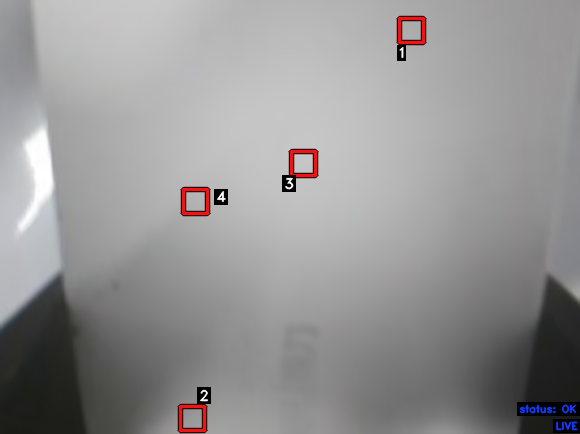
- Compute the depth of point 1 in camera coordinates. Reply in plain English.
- In camera coordinates, point 1 has a depth of 9.1 centimetres.
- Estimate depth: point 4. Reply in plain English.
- Judging by eye, point 4 is 10.2 centimetres from the camera.
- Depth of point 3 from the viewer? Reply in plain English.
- The distance between the camera and point 3 comes out to 9.9 centimetres.
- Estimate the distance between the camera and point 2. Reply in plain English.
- The camera is separated from point 2 by 11.7 centimetres.
